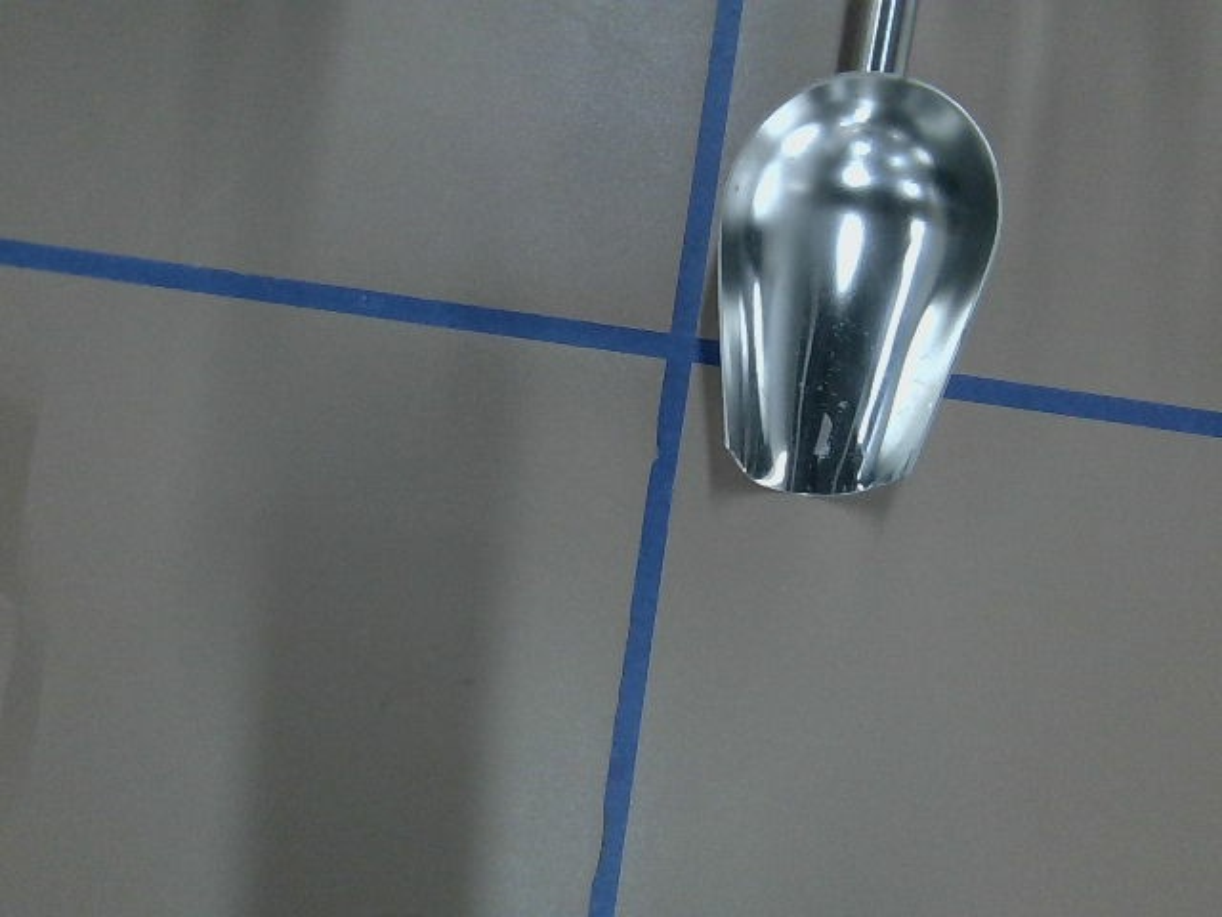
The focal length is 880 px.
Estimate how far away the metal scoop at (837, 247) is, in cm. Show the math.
True size: about 9.4 cm
Endpoints: (720, 247), (993, 247)
Apparent size = 993 - 720 = 273 px
Depth = focal length * true size / apparent size = 880 * 9.4 / 273 = 30.3 cm
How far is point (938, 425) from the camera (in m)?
0.344
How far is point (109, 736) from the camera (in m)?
0.333
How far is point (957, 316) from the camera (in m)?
0.310
